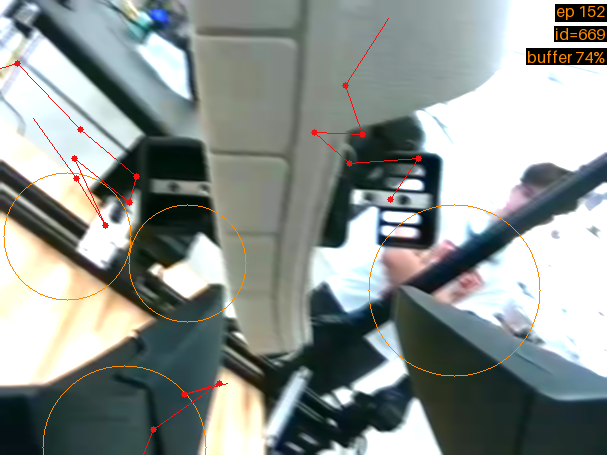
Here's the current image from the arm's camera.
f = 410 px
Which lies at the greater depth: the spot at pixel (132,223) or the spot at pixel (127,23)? the spot at pixel (127,23)
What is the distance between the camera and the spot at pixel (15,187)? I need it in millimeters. approx. 585 millimetres
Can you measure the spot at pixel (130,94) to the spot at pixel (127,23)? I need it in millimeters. approx. 330 millimetres
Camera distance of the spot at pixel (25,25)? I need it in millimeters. approx. 796 millimetres
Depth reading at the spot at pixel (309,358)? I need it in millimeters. approx. 799 millimetres
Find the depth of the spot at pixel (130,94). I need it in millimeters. approx. 818 millimetres
